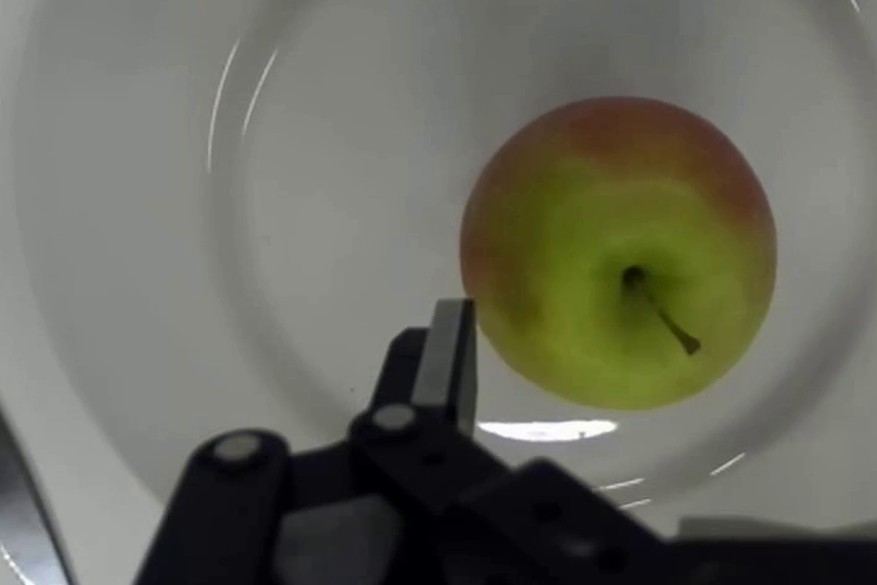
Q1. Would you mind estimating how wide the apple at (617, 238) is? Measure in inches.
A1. About 2.5 inches

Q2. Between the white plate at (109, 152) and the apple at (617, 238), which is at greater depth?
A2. The white plate

